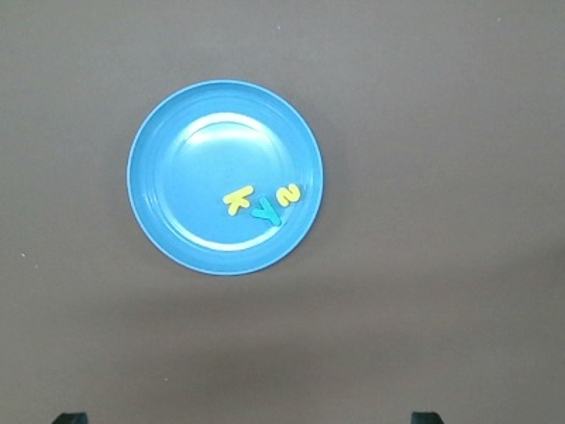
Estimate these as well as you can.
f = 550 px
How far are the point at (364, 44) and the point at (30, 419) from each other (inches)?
Approx. 21.4 in
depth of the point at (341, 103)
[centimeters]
Approx. 57.6 cm
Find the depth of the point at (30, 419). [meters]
Approx. 0.596 m
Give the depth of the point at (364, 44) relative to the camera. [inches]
Approx. 22.5 in
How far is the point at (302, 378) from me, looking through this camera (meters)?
Approx. 0.602 m
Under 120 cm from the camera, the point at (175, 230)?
Yes
